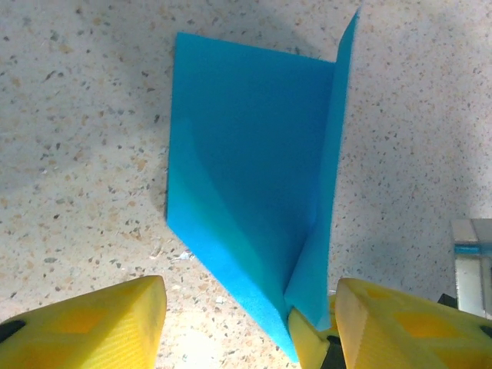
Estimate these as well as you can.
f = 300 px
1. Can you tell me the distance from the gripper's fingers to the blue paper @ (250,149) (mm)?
97
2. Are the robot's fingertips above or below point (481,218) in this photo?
below
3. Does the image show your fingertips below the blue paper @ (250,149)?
yes
